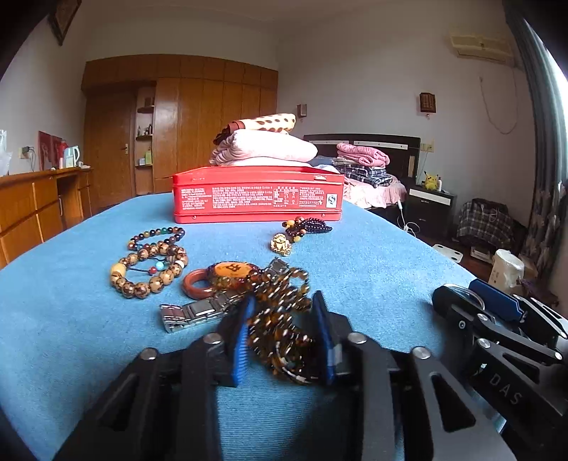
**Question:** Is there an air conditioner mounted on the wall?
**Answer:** Yes, there is.

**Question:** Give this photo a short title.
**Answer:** Beaded jewellery on a blue table in a bedroom.

**Question:** Say the depth of pixel column 429, row 212. (Unit: m) Digits only.
**Answer:** 1.770

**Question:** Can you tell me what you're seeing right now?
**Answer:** I see my black gripper in front of a blue table with beaded bracelets, a metal watch-like band and a red box on it, with folded linens, a bed and wooden cabinets behind.

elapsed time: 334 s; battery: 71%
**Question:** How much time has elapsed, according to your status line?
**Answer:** The elapsed time is 334 seconds.

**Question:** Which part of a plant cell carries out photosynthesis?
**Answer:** Photosynthesis takes place in the chloroplasts.

**Question:** Please identify which of the open red rectangular tin box seen at column 257, row 195 and pixel column 323, row 105 is nearest the camera.
**Answer:** open red rectangular tin box seen at column 257, row 195

